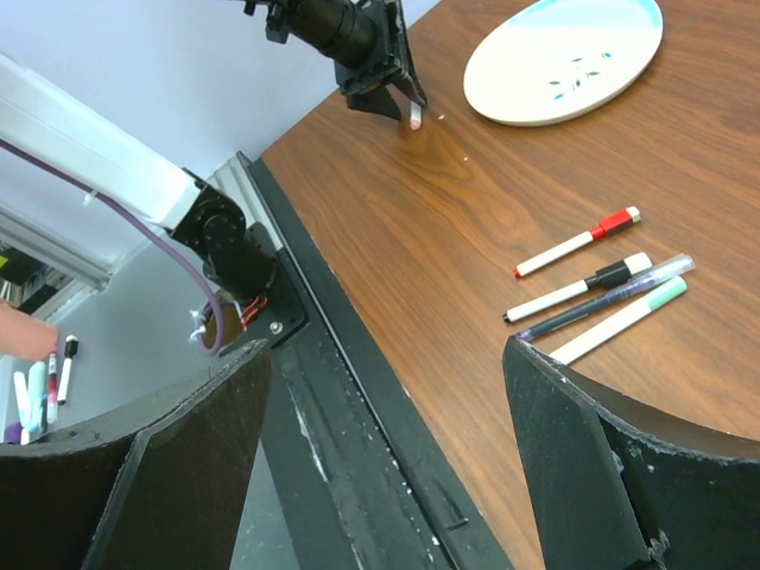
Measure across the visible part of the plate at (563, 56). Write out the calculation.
Actual size: about 20.6 cm
Opposite edges: (468, 62), (648, 62)
Size in pixels = 648 - 468 = 180 px
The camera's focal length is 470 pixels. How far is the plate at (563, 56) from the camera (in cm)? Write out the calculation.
Distance = focal length * actual size / size in pixels = 470 * 20.6 / 180 = 53.8 cm
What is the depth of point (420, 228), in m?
0.497
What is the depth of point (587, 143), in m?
0.449
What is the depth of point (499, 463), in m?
0.347
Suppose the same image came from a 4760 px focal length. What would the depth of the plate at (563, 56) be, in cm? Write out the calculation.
Distance = focal length * actual size / size in pixels = 4760 * 20.6 / 180 = 544.8 cm
